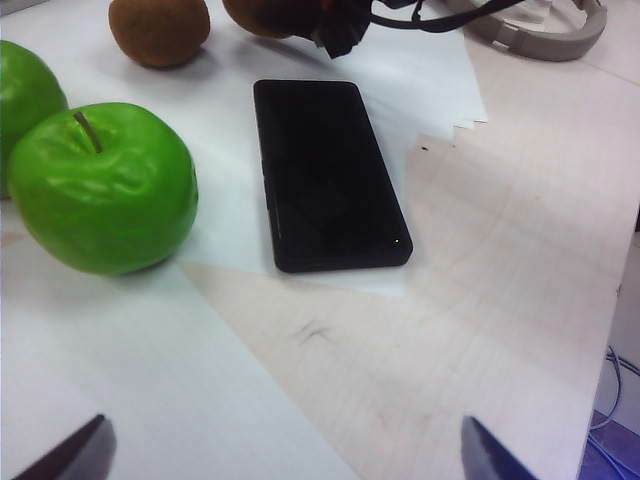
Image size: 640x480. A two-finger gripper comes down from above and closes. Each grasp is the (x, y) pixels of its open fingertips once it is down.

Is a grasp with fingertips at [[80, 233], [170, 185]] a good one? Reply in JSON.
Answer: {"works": false, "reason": "too_narrow"}

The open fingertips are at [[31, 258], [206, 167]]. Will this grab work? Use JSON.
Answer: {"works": true}

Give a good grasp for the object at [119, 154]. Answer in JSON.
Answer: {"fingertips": [[3, 219], [206, 171]]}

